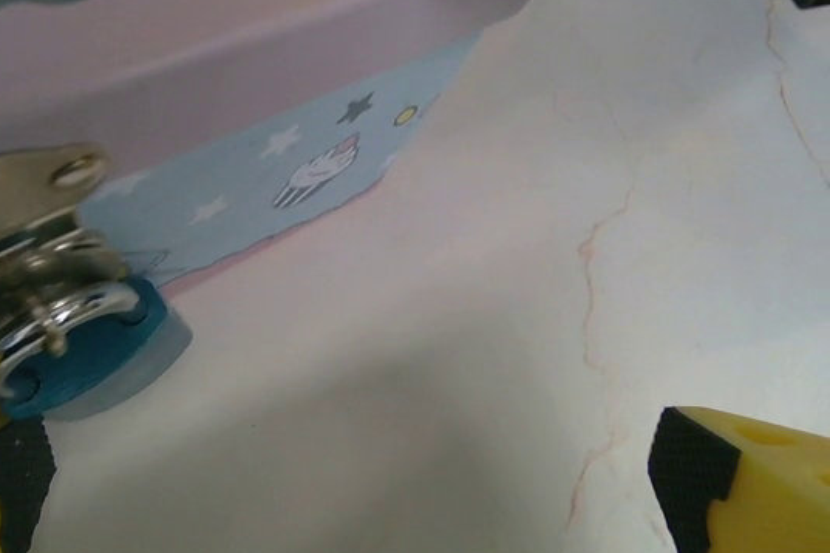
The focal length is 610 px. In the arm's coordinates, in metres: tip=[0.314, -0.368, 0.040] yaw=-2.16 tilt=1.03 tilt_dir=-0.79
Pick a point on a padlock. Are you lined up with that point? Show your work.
Padlock: pixel (90, 345)
Spot straight below the gripper: (313, 457)
Error right in the image ≈ -0.038 m
Error up in the image ≈ 0.007 m
Image right, in the arm's axes = (cos(yaw), sin(yaw)) = (cos(-2.16), sin(-2.16)) = (-0.556, -0.831)
Image up, in the arm's axes = (-sin(yaw), cos(yaw)) = (0.831, -0.556)
Move = error right × image right + error up × image up = -0.038 × (-0.556, -0.831) + 0.007 × (0.831, -0.556) = (0.027, 0.028) m
Target = tip + move = (0.314, -0.368) + (0.027, 0.028) = (0.341, -0.340) m
Distance to move = √(0.027² + 0.028²) = 0.039 m
Lined up (within 0.02 m)? 0.039 ≥ 0.02, so no
